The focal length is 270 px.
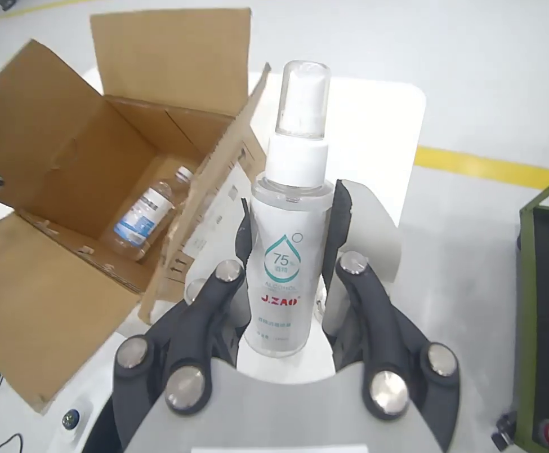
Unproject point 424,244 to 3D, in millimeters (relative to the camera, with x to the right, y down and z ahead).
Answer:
(538, 70, 950)

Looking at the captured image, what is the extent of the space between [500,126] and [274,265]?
4.490 ft

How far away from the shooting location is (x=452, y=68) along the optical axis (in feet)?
3.841

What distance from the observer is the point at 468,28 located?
1.226 m

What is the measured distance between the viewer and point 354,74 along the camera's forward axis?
51.94 inches

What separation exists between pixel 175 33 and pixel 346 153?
12.20 inches

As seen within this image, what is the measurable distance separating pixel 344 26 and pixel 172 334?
1.880m

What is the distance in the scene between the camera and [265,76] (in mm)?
225

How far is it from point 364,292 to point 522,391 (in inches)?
36.96

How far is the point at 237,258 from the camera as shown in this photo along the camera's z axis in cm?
9.8

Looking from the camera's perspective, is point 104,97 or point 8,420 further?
point 8,420

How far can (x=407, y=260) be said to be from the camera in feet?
3.117

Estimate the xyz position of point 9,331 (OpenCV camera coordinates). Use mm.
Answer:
(-263, 104, 273)

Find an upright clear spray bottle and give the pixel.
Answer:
[287,256]

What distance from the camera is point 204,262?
0.100 meters

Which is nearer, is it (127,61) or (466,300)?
(127,61)

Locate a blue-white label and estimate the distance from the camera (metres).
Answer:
(146, 217), 0.465 metres

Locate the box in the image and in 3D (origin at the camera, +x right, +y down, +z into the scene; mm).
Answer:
(56, 142), at (-356, -134, 437)

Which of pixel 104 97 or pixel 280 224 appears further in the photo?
pixel 104 97

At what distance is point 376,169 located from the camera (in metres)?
0.436
